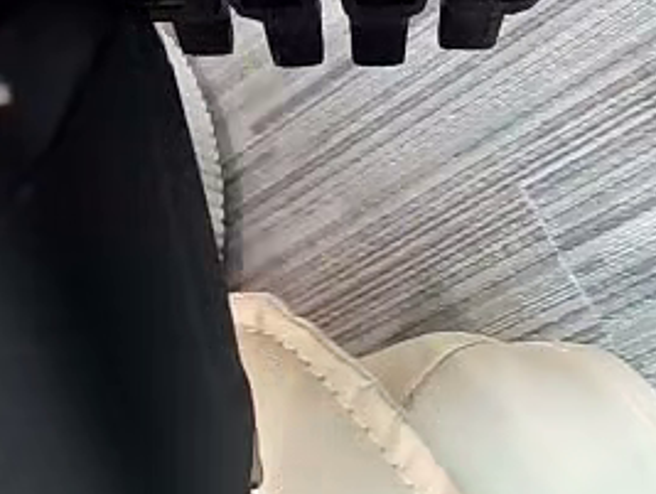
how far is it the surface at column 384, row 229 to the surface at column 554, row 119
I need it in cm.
16.8
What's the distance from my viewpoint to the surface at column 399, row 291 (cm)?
64.4
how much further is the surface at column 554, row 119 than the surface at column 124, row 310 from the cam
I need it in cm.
52.7
